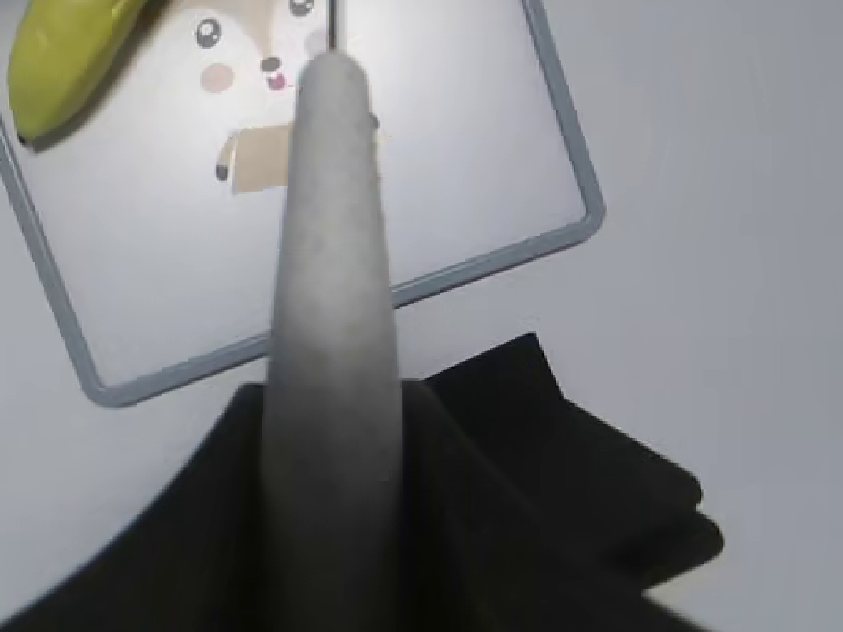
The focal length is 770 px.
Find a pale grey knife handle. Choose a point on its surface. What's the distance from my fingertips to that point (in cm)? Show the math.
Where the fingertips would meet: pixel (334, 445), depth: about 12.1 cm
Pale grey knife handle: pixel (333, 397), depth: about 9.6 cm
Forward = object depth - fingertip depth = 9.6 - 12.1 = -2.5 cm
Right of the fingertips: about 0.0 cm
Down from the fingertips: about -1.1 cm
Distance = sqrt(forward^2 + right^2 + down^2) = sqrt((-2.5)^2 + 0.0^2 + (-1.1)^2) = 2.7 cm
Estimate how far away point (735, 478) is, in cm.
32.1
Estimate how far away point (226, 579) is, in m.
0.070
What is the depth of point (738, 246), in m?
0.311
